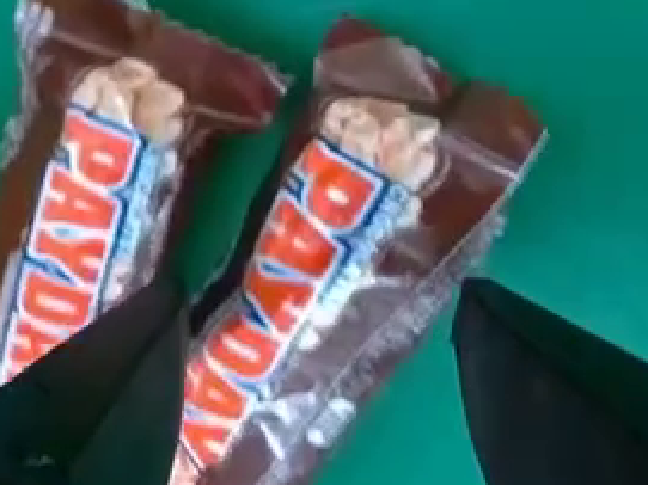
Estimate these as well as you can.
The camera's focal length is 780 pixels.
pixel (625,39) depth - 113 millimeters.
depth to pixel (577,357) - 84 millimeters.
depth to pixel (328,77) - 113 millimeters.
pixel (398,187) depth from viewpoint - 108 millimeters.
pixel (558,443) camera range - 82 millimeters.
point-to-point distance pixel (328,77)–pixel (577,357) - 53 millimeters.
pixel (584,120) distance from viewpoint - 119 millimeters.
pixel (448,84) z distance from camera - 113 millimeters.
